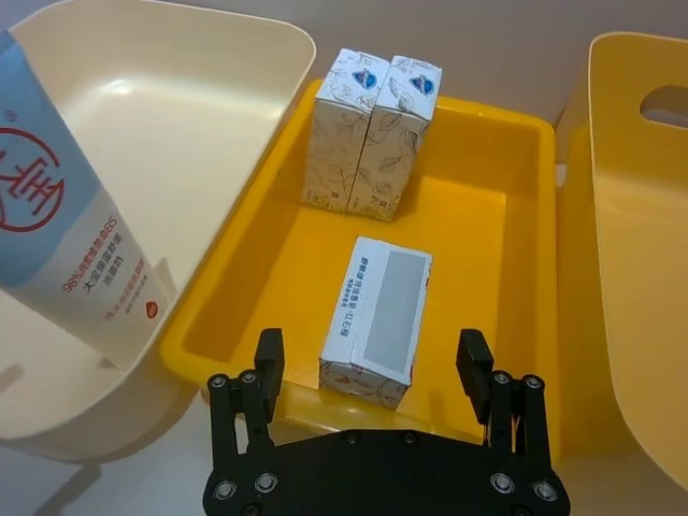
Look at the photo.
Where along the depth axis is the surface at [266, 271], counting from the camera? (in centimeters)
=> Approx. 28.4 cm
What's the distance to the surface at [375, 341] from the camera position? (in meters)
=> Approx. 0.161 m
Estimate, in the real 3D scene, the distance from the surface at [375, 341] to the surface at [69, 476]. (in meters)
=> Approx. 0.190 m
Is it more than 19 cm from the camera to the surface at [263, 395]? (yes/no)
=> No
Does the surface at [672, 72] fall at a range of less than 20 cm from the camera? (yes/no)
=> No
